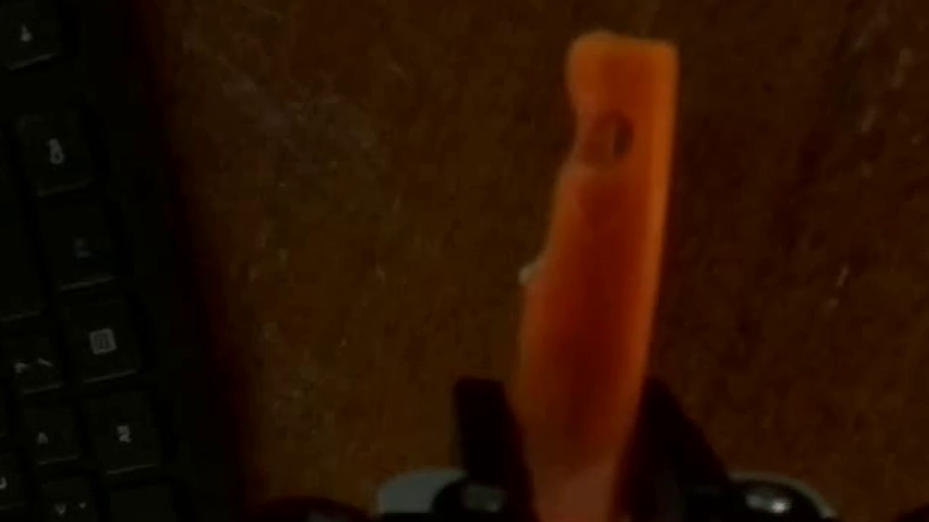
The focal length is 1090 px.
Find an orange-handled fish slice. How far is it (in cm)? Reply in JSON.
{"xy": [597, 269], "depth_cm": 15.2}
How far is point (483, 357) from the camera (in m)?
0.259
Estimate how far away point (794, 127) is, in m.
0.229
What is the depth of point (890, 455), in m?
0.233
